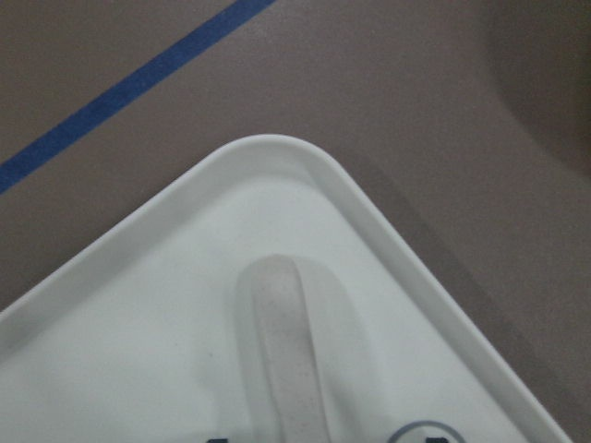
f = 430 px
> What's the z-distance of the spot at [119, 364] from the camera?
Roughly 15.2 cm.
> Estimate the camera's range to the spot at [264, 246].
Roughly 15.9 cm.
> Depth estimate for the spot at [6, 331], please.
Roughly 15.1 cm.
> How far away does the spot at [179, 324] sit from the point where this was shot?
Roughly 15.5 cm.
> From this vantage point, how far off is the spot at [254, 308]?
Roughly 15.6 cm.
